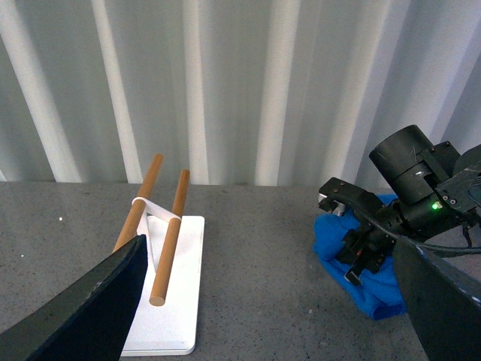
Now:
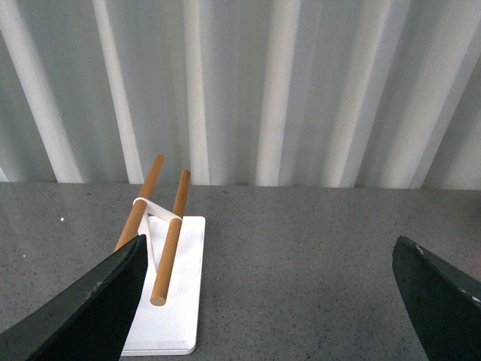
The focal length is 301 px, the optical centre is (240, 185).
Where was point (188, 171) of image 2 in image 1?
[187, 171]
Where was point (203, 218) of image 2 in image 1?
[202, 218]
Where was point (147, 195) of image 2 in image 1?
[146, 195]
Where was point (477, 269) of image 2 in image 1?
[476, 269]
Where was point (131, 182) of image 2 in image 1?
[130, 181]
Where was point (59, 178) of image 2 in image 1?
[58, 178]
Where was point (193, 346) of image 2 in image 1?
[192, 346]
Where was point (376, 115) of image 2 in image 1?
[376, 115]
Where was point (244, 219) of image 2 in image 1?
[243, 219]
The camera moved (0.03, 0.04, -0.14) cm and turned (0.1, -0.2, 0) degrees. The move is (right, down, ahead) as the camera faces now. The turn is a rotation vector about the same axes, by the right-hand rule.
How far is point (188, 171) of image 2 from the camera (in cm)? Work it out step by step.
Match in image 1: (187, 171)
Lens distortion: small
Without the rotation = (187, 171) rotated by (-0.1, 0.2, 0) degrees = (188, 172)
Disparity in y = 172 − 171 = 1 px, too small to triangulate
Estimated depth ≈ 48.9 cm
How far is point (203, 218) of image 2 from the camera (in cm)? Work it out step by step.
Match in image 1: (202, 218)
Lens distortion: small
Without the rotation = (202, 218) rotated by (-0.1, 0.2, 0) degrees = (203, 219)
Disparity in y = 219 − 218 = 1 px, too small to triangulate
Estimated depth ≈ 55.1 cm
